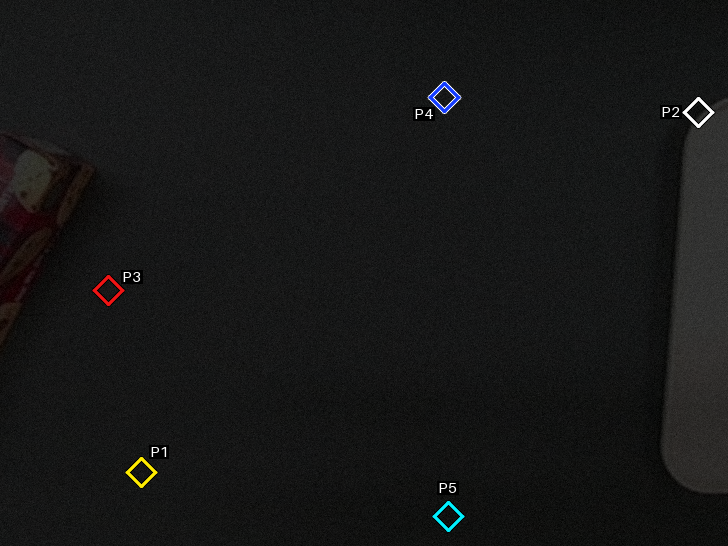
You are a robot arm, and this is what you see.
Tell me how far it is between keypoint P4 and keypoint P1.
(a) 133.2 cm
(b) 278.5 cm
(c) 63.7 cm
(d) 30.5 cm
(d)
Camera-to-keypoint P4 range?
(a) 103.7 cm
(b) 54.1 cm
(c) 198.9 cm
(b)
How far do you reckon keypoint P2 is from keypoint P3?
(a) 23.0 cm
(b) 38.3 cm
(b)
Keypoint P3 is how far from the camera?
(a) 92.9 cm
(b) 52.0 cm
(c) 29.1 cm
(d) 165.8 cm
(b)
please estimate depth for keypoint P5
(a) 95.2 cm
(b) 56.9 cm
(b)
